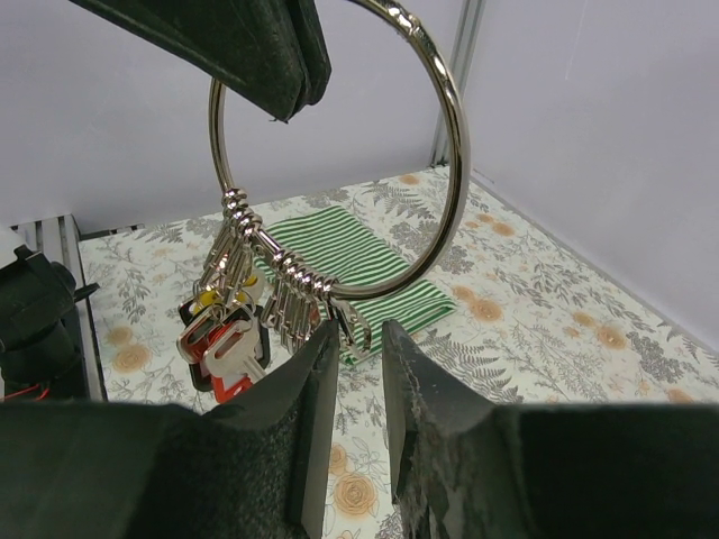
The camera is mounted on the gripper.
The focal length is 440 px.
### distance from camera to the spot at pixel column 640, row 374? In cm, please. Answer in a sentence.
Seen from the camera, the spot at pixel column 640, row 374 lies at a depth of 54.8 centimetres.

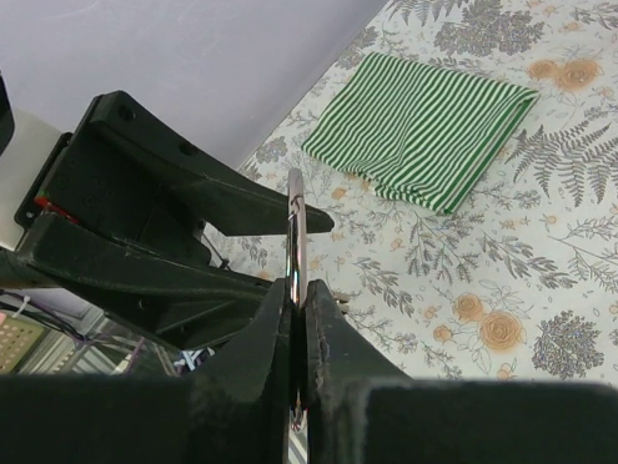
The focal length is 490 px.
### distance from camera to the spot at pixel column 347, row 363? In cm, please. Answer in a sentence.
Seen from the camera, the spot at pixel column 347, row 363 lies at a depth of 8.2 centimetres.

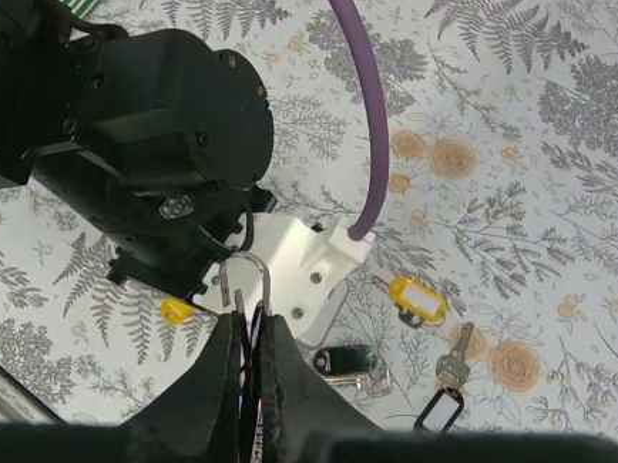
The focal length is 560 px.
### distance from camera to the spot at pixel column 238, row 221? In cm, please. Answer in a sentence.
Seen from the camera, the spot at pixel column 238, row 221 lies at a depth of 30.9 centimetres.

